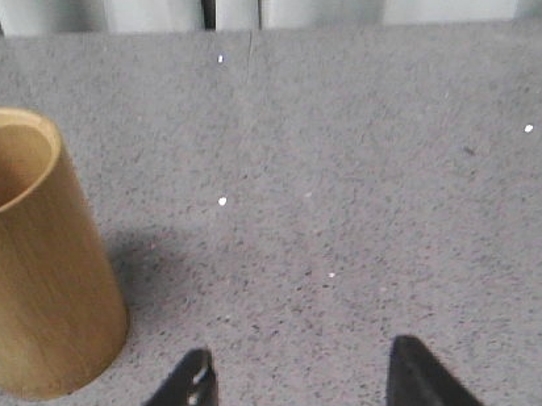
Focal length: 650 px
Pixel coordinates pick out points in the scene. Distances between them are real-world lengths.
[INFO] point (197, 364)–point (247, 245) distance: 12 in
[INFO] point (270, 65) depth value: 22 in
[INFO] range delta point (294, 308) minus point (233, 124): -5 in
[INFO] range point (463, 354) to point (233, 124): 10 in
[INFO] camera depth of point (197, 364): 4 in
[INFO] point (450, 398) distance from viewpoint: 3 in
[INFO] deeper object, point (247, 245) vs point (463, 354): point (247, 245)
